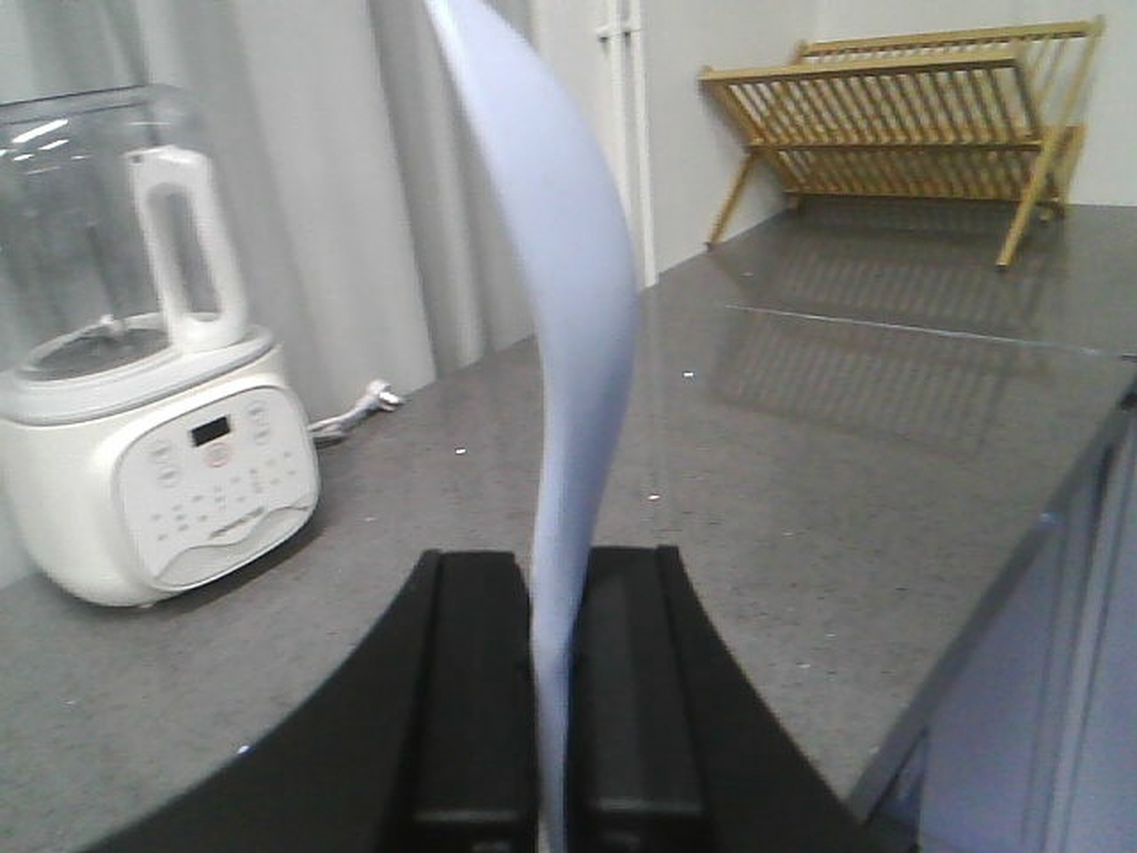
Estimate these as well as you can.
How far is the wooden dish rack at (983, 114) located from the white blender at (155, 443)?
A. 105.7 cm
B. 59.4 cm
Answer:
A
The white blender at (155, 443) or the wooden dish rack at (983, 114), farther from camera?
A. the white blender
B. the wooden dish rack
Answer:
B
